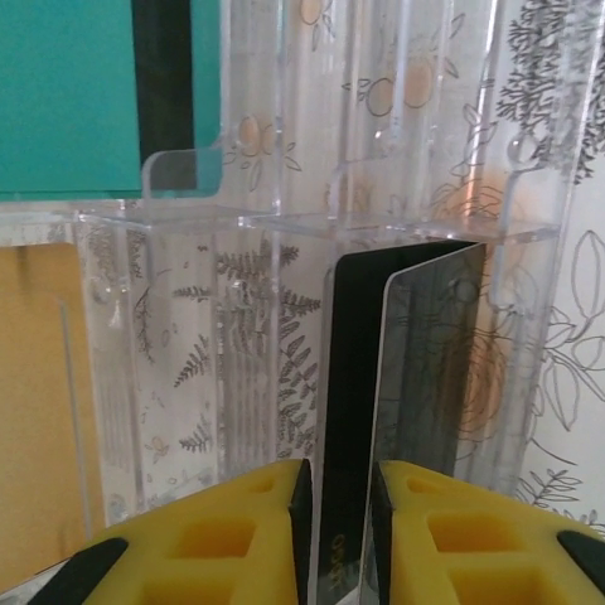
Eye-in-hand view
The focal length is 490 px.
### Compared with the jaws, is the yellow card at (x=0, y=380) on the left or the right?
left

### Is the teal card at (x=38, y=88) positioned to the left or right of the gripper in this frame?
left

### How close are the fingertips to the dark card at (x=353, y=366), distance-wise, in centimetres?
2.2

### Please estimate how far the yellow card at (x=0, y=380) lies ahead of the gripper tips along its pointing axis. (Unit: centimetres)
2.0

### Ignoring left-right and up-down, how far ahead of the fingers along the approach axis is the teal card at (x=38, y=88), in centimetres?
2.2

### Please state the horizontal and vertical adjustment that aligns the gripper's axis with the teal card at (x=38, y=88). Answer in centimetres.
left by 5.3, then up by 6.8

